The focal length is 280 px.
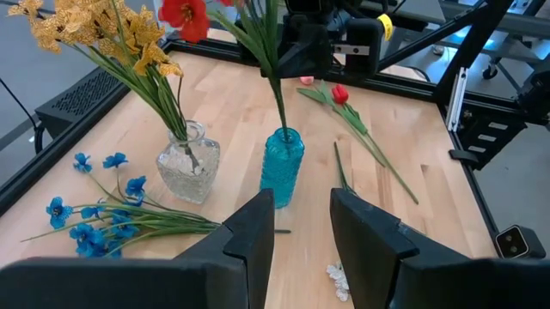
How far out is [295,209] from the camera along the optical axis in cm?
45.1

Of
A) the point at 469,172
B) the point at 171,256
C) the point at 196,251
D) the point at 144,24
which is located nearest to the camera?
the point at 196,251

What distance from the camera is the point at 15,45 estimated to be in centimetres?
230.9

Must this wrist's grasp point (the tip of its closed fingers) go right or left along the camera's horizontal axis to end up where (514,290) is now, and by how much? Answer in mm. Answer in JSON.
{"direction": "right", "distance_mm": 20}

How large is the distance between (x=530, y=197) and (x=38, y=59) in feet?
12.081

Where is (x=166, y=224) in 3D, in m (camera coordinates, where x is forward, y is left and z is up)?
(0.383, 0.153, -0.093)

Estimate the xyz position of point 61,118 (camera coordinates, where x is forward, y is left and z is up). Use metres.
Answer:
(0.929, 0.727, 0.133)

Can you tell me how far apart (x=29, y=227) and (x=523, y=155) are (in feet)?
8.864

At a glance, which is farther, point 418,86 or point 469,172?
point 418,86

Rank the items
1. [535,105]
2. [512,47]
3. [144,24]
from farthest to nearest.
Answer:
[512,47]
[535,105]
[144,24]

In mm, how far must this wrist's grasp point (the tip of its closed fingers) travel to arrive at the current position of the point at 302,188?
376

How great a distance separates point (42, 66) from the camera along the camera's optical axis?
216.7cm

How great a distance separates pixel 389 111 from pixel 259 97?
12.83 inches

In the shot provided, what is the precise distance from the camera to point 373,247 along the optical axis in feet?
0.230

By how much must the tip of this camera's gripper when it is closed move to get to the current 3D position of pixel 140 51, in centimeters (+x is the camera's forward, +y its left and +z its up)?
(14.7, 13.7, 11.8)

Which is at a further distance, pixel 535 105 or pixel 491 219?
pixel 535 105

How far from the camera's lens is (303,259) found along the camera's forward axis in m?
0.392

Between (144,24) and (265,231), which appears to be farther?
(144,24)

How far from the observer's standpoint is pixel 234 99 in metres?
0.644

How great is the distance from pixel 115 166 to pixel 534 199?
226.4 cm

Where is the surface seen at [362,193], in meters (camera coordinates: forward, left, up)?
(0.491, -0.150, -0.064)

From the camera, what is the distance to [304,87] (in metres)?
0.715

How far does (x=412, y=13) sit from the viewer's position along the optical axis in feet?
3.473

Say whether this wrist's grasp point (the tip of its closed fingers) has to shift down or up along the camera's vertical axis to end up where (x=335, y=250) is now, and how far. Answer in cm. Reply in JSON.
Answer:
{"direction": "down", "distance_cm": 11.7}

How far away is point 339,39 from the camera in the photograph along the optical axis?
325 mm

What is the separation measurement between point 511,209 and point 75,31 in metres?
2.134

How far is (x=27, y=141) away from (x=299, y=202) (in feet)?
6.285
